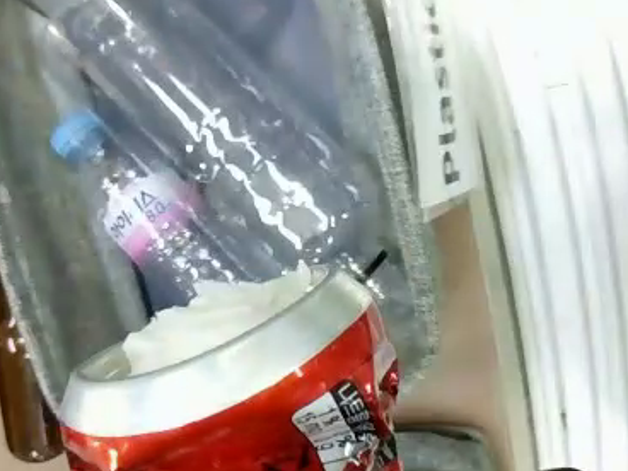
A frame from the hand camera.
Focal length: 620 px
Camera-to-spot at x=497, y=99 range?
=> About 46.2 cm.
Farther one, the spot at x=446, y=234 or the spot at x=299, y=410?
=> The spot at x=446, y=234 is farther.
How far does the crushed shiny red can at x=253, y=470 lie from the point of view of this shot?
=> About 9.4 cm.
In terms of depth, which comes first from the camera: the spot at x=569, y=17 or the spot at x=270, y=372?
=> The nearer one is the spot at x=270, y=372.
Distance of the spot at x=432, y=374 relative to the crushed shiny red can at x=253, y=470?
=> Best guess: 30.2 cm.
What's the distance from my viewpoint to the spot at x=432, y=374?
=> Estimated at 38.0 cm.
